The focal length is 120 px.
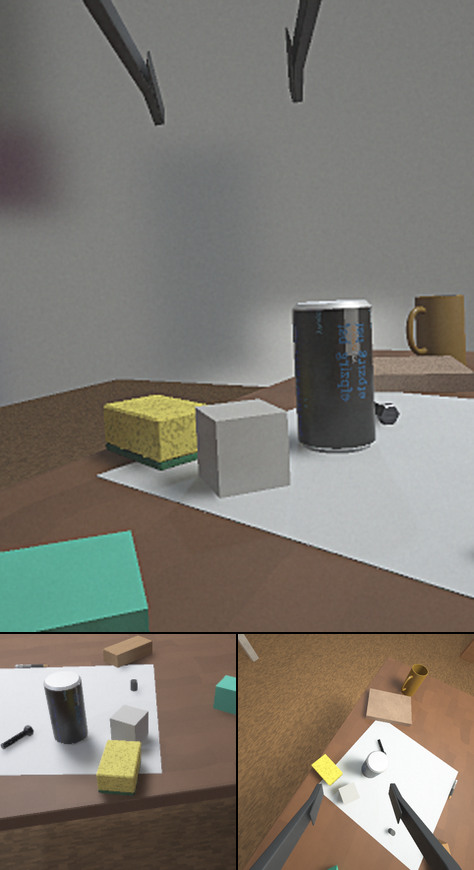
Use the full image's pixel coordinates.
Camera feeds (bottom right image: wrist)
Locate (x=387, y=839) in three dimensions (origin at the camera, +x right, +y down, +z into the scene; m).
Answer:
(0.101, 0.280, 0.366)

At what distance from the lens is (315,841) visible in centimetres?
35.2

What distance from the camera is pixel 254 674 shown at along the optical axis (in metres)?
1.643

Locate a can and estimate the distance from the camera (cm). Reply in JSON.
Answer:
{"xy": [374, 764], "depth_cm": 32.0}

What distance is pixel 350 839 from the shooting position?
0.360 metres

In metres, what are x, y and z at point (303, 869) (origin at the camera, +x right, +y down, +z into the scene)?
(-0.145, 0.326, 0.329)

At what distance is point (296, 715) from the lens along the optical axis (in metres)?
1.487

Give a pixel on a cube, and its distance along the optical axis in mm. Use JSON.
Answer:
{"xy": [349, 793], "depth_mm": 356}

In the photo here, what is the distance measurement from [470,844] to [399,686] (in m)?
0.716

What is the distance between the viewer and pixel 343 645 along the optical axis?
6.693 ft

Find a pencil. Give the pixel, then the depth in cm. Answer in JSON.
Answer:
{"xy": [453, 789], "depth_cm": 43.2}

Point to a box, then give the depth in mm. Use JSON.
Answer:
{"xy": [389, 707], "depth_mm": 519}

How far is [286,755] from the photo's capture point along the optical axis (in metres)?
1.307

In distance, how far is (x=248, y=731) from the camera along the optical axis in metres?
1.364

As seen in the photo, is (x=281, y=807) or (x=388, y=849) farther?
(x=281, y=807)

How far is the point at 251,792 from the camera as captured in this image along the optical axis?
3.802 feet

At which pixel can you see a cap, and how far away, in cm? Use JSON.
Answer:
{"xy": [391, 831], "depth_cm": 35.5}

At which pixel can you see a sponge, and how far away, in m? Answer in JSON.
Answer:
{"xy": [327, 770], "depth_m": 0.385}

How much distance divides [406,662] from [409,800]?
99.12 inches

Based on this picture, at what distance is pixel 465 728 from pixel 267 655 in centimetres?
258.8

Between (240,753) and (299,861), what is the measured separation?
143.9 centimetres
